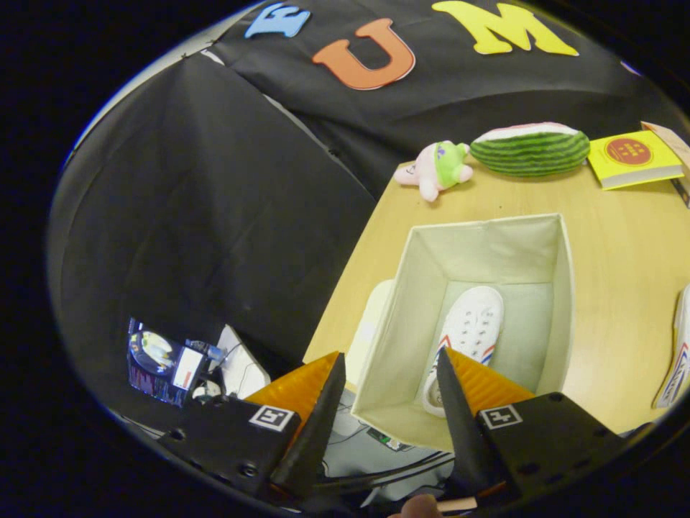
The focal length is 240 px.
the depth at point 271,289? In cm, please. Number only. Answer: 105.4
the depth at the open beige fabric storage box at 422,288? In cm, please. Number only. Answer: 31.3
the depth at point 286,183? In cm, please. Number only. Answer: 93.5
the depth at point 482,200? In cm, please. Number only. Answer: 47.1
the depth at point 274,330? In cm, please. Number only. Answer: 111.8
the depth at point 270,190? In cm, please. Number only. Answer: 91.5
